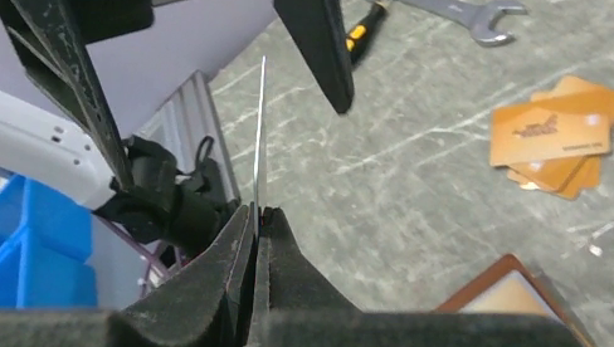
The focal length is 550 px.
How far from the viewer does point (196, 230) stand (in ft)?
1.92

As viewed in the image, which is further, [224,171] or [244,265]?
[224,171]

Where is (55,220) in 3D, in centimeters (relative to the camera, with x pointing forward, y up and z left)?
(73.3, -6.4, 34.4)

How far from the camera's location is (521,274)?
0.37 metres

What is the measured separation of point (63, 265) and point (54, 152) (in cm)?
28.5

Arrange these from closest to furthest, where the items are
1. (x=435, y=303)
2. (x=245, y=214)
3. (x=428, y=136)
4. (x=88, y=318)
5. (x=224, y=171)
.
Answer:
1. (x=88, y=318)
2. (x=245, y=214)
3. (x=435, y=303)
4. (x=428, y=136)
5. (x=224, y=171)

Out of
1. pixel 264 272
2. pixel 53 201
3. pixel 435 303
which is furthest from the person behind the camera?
pixel 53 201

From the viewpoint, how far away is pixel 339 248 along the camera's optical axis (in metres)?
0.51

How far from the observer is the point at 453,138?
48.1 centimetres

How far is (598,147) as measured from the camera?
394 mm

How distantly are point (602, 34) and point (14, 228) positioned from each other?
0.80 metres

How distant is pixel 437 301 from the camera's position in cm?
42.4

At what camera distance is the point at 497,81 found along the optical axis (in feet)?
1.57

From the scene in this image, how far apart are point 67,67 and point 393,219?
0.35 meters

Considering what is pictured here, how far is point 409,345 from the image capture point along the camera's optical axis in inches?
1.28

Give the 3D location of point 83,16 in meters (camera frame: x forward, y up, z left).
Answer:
(0.225, 0.067, 0.095)

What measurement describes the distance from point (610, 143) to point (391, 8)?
0.974 ft

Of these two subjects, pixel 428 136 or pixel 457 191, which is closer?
pixel 457 191

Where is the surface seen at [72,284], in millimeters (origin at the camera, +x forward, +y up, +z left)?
(694, -143, 302)

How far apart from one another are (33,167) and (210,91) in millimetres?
348

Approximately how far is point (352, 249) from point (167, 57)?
45.4 cm

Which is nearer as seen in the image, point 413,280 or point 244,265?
point 244,265

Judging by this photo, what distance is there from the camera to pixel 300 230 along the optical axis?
54.7 centimetres
